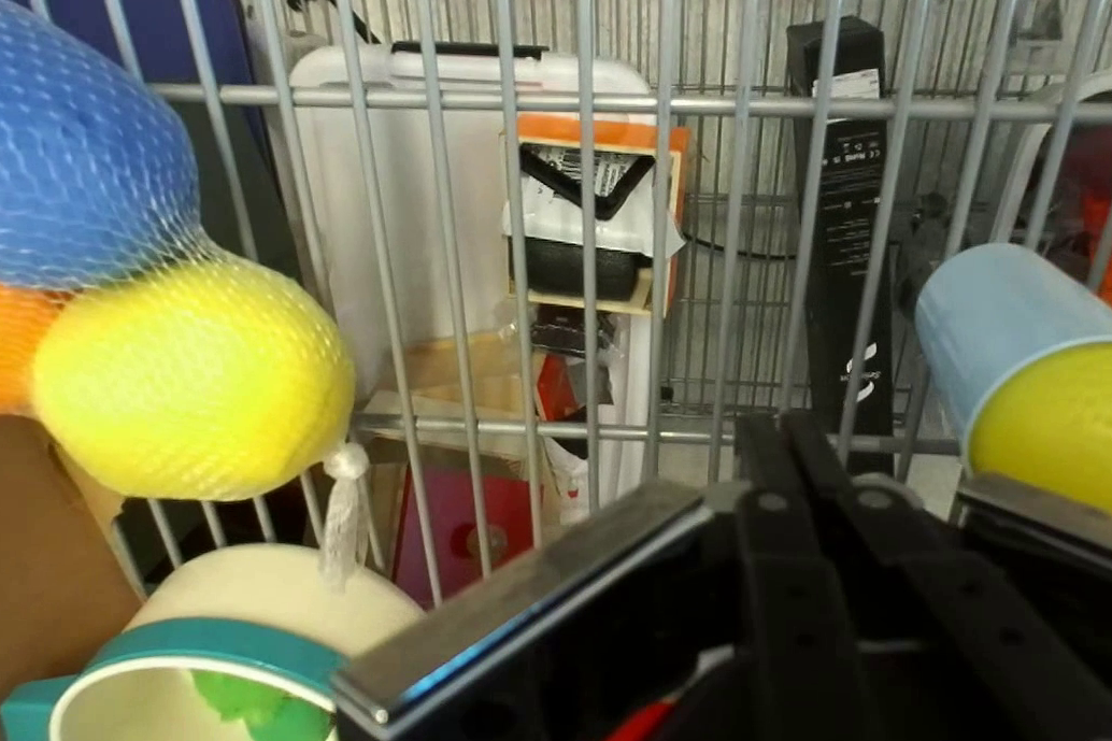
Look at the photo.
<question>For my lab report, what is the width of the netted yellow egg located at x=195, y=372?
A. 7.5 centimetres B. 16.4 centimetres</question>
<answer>A. 7.5 centimetres</answer>
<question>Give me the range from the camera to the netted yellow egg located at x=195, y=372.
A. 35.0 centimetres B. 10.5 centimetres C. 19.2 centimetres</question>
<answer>C. 19.2 centimetres</answer>
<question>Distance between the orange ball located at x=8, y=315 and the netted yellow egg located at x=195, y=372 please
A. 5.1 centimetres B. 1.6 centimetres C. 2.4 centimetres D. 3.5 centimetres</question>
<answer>A. 5.1 centimetres</answer>
